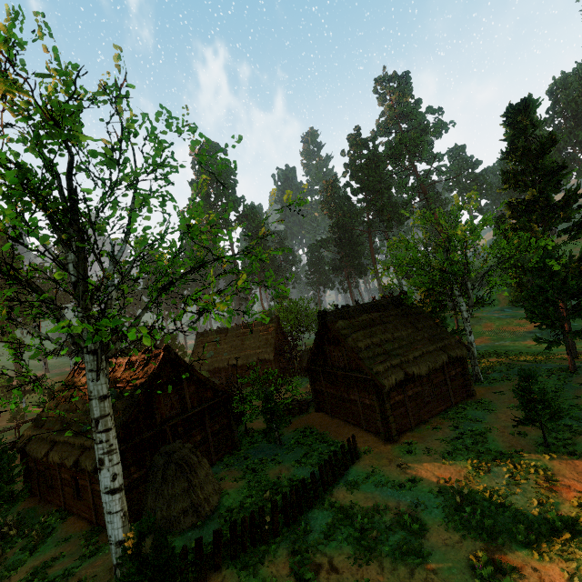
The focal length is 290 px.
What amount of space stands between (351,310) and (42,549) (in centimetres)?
2084

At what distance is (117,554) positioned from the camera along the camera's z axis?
8.57 meters

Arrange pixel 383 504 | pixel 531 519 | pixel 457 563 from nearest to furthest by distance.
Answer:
pixel 457 563 → pixel 531 519 → pixel 383 504

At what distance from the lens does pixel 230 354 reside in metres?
38.0

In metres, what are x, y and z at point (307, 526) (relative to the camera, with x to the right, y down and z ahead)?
(0.65, 9.10, 11.23)

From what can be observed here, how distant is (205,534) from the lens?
39.5 ft

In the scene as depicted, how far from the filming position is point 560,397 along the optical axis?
1753 centimetres

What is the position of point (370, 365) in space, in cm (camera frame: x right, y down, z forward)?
(480, 447, 1756)

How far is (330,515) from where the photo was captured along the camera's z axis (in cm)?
1203

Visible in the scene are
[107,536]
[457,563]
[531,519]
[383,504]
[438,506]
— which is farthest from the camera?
[107,536]

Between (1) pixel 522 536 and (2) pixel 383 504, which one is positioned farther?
(2) pixel 383 504

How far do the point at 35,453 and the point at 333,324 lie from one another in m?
20.2

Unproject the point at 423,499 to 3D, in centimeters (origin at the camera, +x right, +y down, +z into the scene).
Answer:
(536, 846, 1180)

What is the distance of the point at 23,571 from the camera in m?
12.7

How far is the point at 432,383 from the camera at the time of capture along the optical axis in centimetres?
1911

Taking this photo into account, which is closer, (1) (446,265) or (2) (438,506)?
(2) (438,506)

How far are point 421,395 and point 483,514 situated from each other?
8.16 metres

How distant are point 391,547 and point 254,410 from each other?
10611mm

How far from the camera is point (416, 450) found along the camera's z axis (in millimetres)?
15227

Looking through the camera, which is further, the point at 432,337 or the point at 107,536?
the point at 432,337

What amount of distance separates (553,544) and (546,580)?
1.37 metres

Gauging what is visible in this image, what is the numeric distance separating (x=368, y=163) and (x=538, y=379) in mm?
55835

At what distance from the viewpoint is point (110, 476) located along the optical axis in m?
8.90
